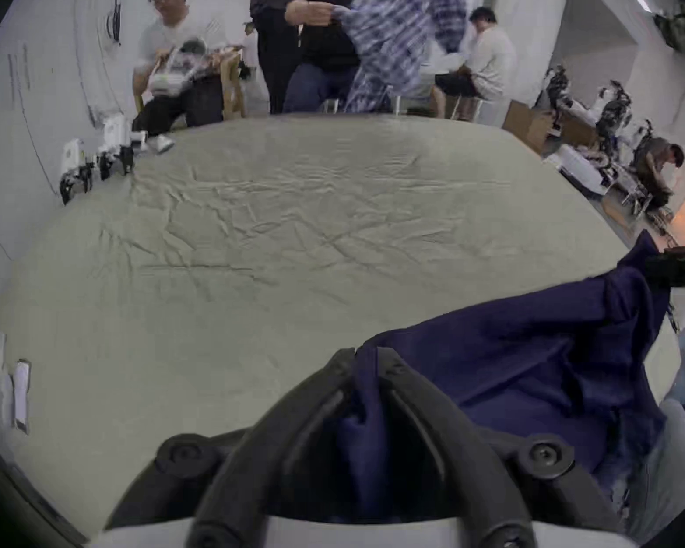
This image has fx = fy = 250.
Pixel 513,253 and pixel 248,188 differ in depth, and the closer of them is pixel 513,253.
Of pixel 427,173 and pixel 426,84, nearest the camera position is pixel 427,173.
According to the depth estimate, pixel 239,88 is 107.7 centimeters from the camera.
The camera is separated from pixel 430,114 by 207.6 centimeters.
